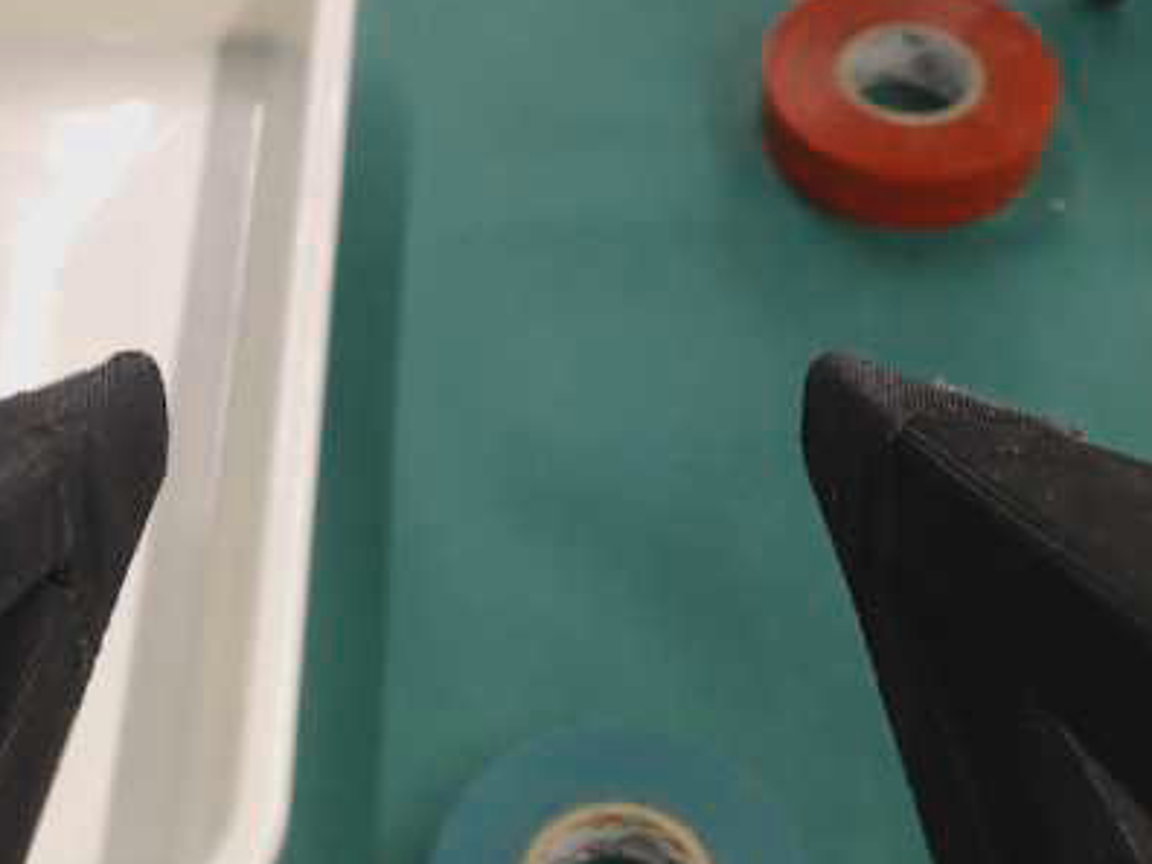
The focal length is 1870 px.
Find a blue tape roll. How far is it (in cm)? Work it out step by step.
Position in the image: (571, 801)
Edge pixels: (436, 843), (794, 839)
Apparent span = sqrt((794 - 436)**2 + (843 - 839)**2) = 358 px
Physical span ~ 6.8 cm
Distance from the camera = focal length * physical span / apparent span = 1870 * 6.8 / 358 = 35.5 cm
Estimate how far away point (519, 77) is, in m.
0.511
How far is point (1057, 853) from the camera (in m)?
0.126
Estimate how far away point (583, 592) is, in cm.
40.9
